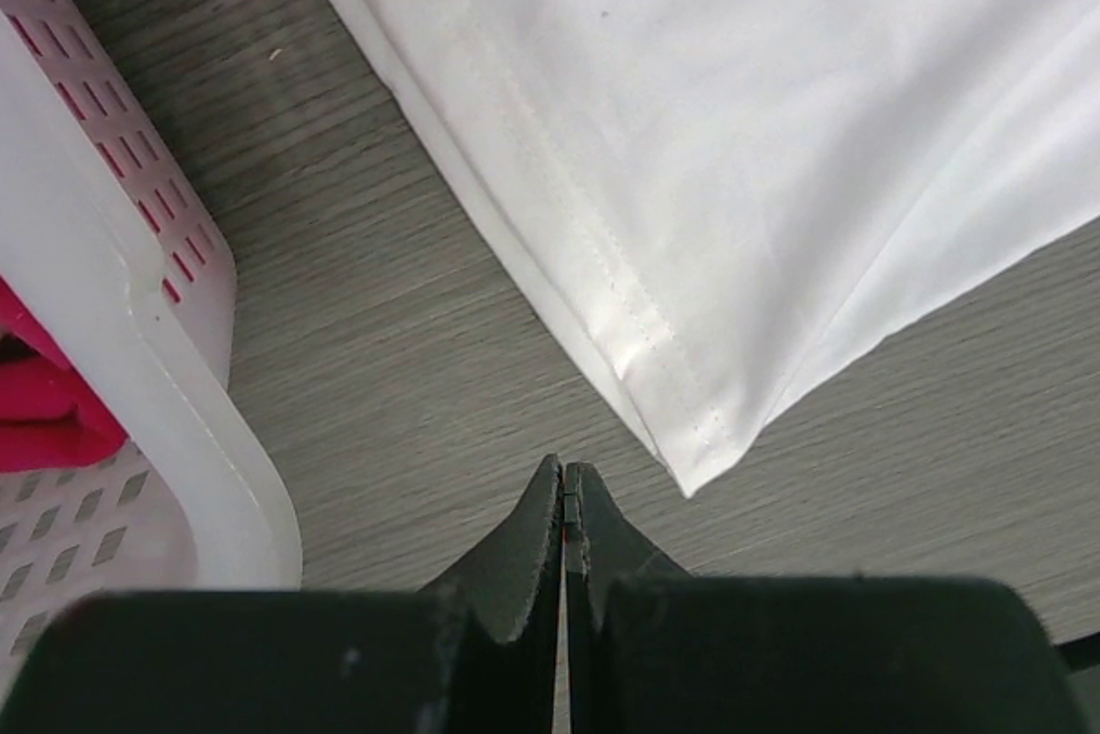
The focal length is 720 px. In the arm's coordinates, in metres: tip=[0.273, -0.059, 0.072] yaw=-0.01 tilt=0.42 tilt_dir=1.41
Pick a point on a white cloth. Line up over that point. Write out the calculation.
White cloth: at (738, 157)
Going straight down, the gripper lands at: (555, 353)
Gap right in the picture ~ 0.046 m
Gap up in the picture ~ 0.054 m
Picture right, in the arm's axes = (cos(yaw), sin(yaw)) = (cos(-0.01), sin(-0.01)) = (1.000, -0.010)
Picture up, in the arm's axes = (-sin(yaw), cos(yaw)) = (0.010, 1.000)
Move = gap right * picture right + gap up * picture up = 0.046 * (1.000, -0.010) + 0.054 * (0.010, 1.000) = (0.047, 0.054) m
New position = tip + move = (0.273, -0.059) + (0.047, 0.054) = (0.320, -0.005) m
Distance to move = sqrt(0.047**2 + 0.054**2) = 0.072 m
Already lined up (within 0.02 m)? 0.072 >= 0.02, so no
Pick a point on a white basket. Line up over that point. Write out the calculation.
White basket: at (115, 254)
Going straight down, the gripper lands at: (555, 353)
Gap right in the picture ~ -0.052 m
Gap up in the picture ~ 0.060 m
Picture right, in the arm's axes = (cos(yaw), sin(yaw)) = (cos(-0.01), sin(-0.01)) = (1.000, -0.010)
Picture up, in the arm's axes = (-sin(yaw), cos(yaw)) = (0.010, 1.000)
Move = gap right * picture right + gap up * picture up = -0.052 * (1.000, -0.010) + 0.060 * (0.010, 1.000) = (-0.051, 0.061) m
New position = tip + move = (0.273, -0.059) + (-0.051, 0.061) = (0.222, 0.002) m
Distance to move = sqrt((-0.051)**2 + 0.061**2) = 0.080 m
Already lined up (within 0.02 m)? 0.080 >= 0.02, so no
